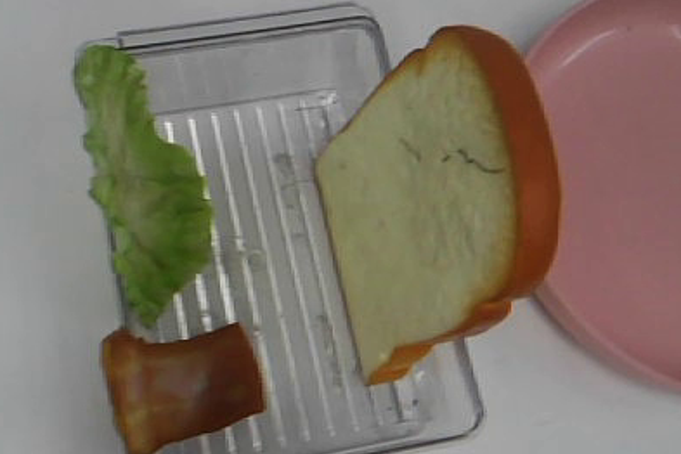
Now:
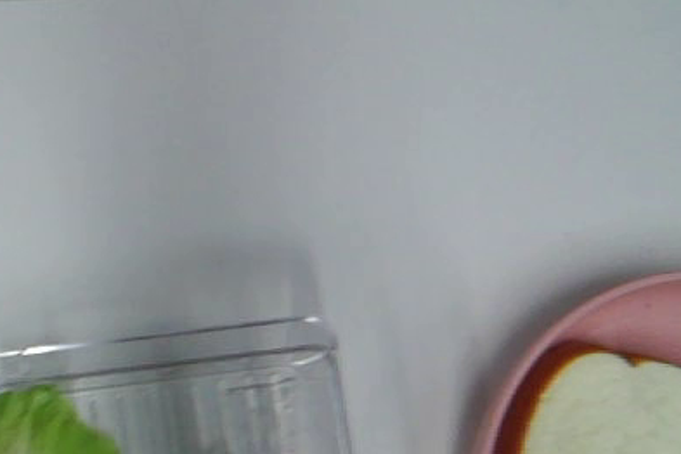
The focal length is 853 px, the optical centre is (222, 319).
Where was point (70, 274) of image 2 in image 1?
[140, 24]
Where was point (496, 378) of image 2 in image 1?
hidden
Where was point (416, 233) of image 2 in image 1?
out of view
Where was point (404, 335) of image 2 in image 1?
hidden
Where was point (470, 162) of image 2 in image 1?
out of view
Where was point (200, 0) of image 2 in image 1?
out of view
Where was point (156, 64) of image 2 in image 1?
out of view
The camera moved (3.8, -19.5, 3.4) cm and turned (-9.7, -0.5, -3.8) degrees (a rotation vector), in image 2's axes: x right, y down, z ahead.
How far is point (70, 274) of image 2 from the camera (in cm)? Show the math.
In image 1: (140, 24)
Lens distortion: small
Corrected for the turn = (140, 24) rotated by (9.7, 0.5, 3.8) degrees = (168, -154)
Parallax in y = -154 - 274 = -428 px
Pixels from centre = -154 - 319 = -473 px
Depth = (focal length * move down - pixels from centre * move ahead) / parallax = (853 * (-19.5) - (-473) * 3.4) / (-428) = (-16633.5 - (-1608.2)) / (-428) = -15025.3 / (-428) = 35.1 cm
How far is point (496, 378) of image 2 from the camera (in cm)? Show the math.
In image 1: hidden, so can't triangulate
Estimated depth ≈ 36.9 cm
